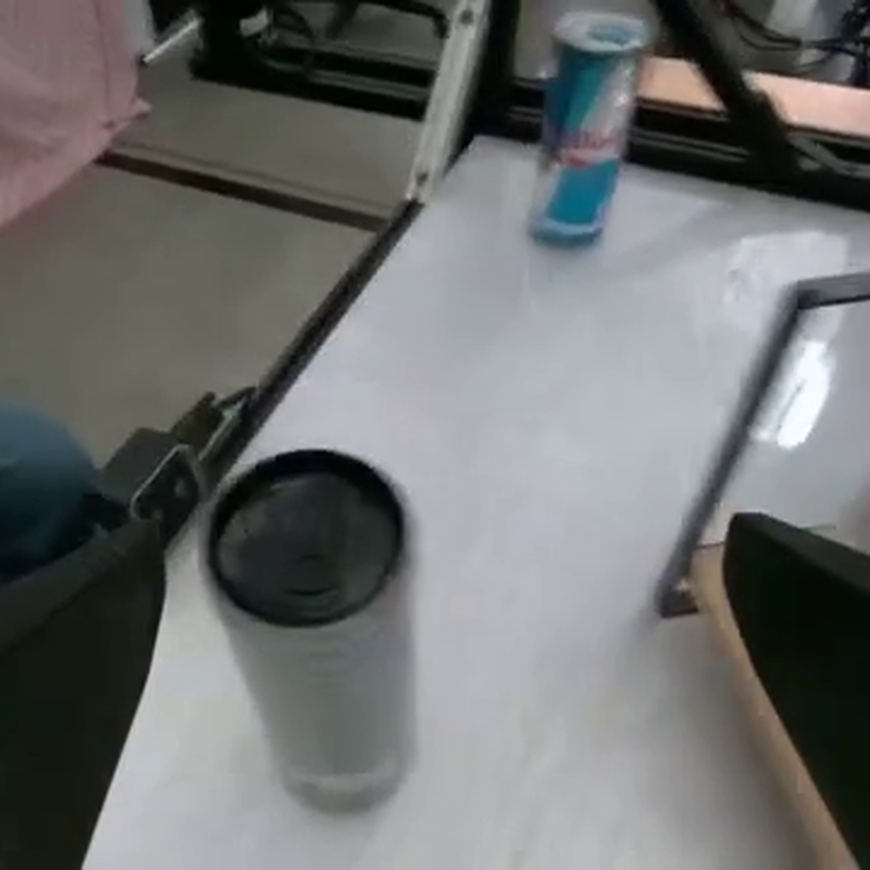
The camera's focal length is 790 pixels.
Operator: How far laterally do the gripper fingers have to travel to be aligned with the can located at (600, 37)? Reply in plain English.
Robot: 11.9 cm right or so.
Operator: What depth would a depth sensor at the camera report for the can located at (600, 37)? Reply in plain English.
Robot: Its depth is about 43.6 cm.
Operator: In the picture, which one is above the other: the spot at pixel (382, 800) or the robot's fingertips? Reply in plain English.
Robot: The robot's fingertips appear above the spot at pixel (382, 800) in the picture.
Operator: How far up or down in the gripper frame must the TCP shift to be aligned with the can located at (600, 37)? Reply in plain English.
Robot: Around 10.9 cm up, I think.
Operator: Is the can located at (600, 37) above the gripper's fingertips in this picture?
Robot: Yes.
